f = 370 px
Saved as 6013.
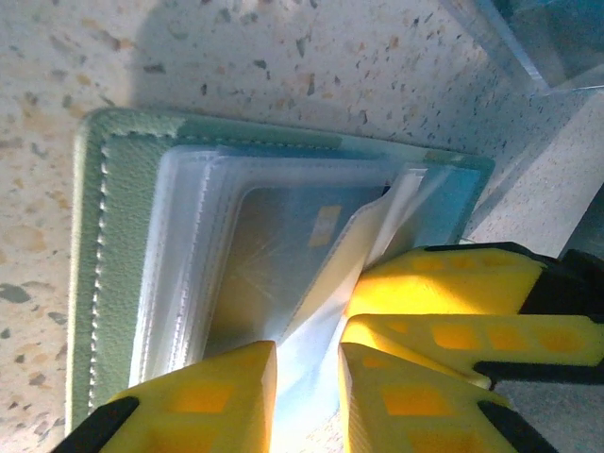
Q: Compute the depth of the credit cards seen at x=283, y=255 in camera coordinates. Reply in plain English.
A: Looking through the camera, the credit cards seen at x=283, y=255 are about 8.5 centimetres away.
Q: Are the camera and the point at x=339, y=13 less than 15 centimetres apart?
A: yes
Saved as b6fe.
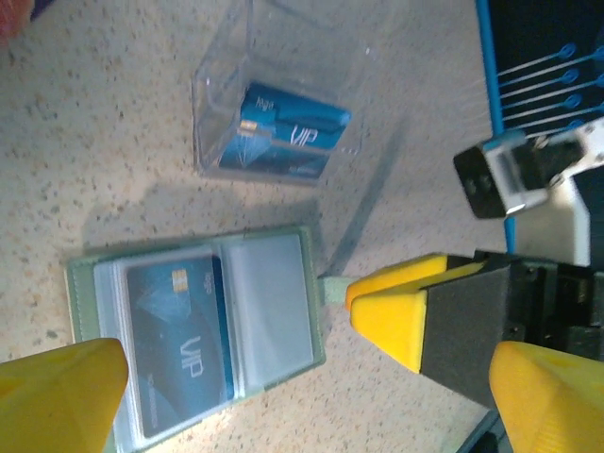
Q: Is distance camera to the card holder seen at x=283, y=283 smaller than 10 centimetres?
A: no
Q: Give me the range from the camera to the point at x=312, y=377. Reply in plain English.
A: The point at x=312, y=377 sits 27.5 centimetres from the camera.
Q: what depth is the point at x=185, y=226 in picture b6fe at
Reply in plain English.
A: The range from the camera to the point at x=185, y=226 in picture b6fe is 21.6 centimetres.
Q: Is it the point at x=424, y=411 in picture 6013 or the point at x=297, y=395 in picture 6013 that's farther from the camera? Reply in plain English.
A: Depth comparison of the point at x=424, y=411 in picture 6013 and the point at x=297, y=395 in picture 6013: the farther is the point at x=297, y=395 in picture 6013.
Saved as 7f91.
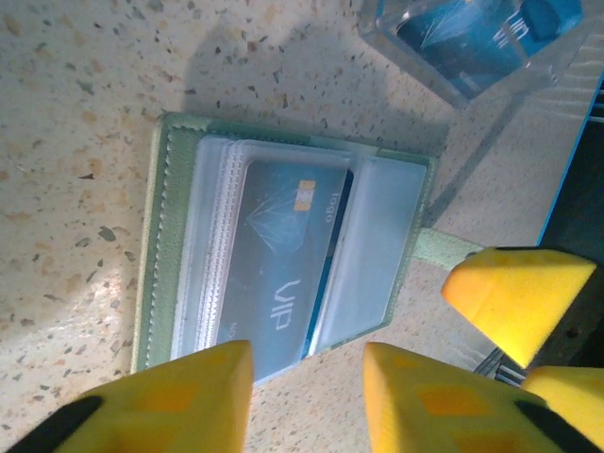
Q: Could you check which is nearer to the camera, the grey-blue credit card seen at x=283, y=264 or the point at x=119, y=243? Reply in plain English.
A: Comparing the grey-blue credit card seen at x=283, y=264 and the point at x=119, y=243, the smaller distance from the camera belongs to the point at x=119, y=243.
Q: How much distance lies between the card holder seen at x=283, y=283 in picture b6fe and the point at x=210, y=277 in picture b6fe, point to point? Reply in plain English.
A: distance from the card holder seen at x=283, y=283 in picture b6fe to the point at x=210, y=277 in picture b6fe is roughly 5.9 centimetres
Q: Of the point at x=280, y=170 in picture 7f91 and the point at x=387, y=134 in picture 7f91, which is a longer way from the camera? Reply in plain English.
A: Depth comparison of the point at x=280, y=170 in picture 7f91 and the point at x=387, y=134 in picture 7f91: the farther is the point at x=387, y=134 in picture 7f91.
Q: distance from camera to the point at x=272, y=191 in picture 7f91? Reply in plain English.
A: As far as I can tell, the point at x=272, y=191 in picture 7f91 is 11.8 centimetres from the camera.
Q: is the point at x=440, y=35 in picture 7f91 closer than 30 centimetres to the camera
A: yes
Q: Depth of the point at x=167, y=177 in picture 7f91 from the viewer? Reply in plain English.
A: Relative to the camera, the point at x=167, y=177 in picture 7f91 sits at a depth of 9.6 centimetres.
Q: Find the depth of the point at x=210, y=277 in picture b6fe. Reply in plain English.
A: Relative to the camera, the point at x=210, y=277 in picture b6fe sits at a depth of 21.2 centimetres.
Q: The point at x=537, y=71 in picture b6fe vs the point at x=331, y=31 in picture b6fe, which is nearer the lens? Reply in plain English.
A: The nearer to the camera, of the point at x=537, y=71 in picture b6fe and the point at x=331, y=31 in picture b6fe, is the point at x=331, y=31 in picture b6fe.
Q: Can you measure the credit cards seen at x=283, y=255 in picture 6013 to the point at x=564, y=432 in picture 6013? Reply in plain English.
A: The 3D distance between the credit cards seen at x=283, y=255 in picture 6013 and the point at x=564, y=432 in picture 6013 comes to 7.2 centimetres.
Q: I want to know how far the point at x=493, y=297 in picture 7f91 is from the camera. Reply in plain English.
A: Along the camera's viewing axis, the point at x=493, y=297 in picture 7f91 is 16.4 centimetres out.
